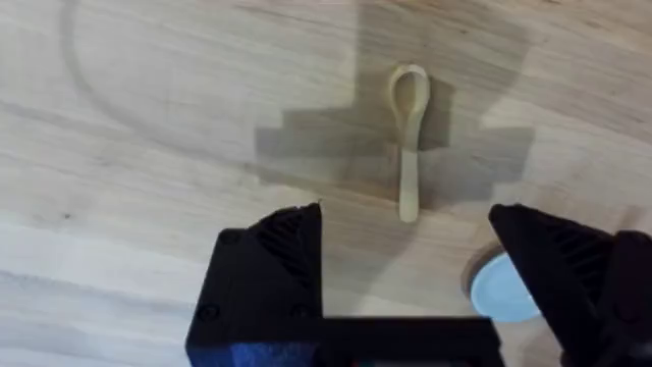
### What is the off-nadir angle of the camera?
Approximately 28 deg.

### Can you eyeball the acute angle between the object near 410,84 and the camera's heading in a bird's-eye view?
Approximately 1 deg.

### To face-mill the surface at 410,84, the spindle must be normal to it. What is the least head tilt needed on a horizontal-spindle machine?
Approximately 85 deg.

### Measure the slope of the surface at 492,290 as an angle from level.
Approximately 11 deg.

